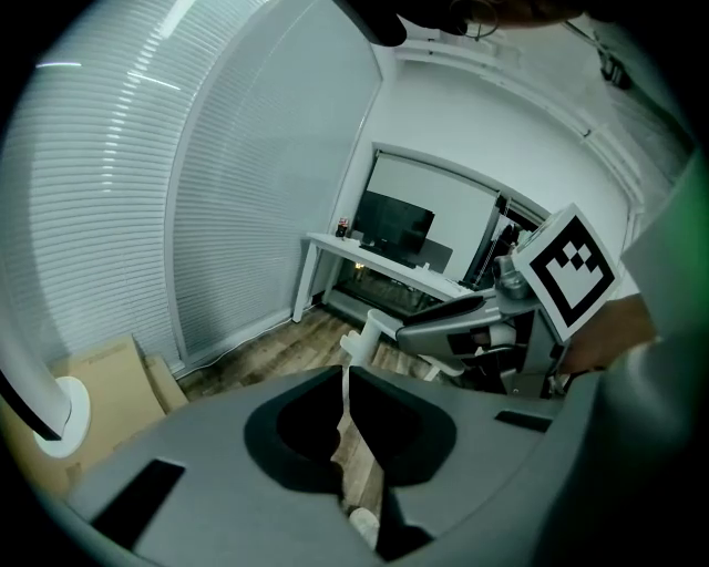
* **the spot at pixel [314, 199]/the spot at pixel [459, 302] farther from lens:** the spot at pixel [314, 199]
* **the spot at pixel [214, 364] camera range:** 735 millimetres
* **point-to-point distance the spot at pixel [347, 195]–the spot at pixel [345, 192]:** 55 millimetres
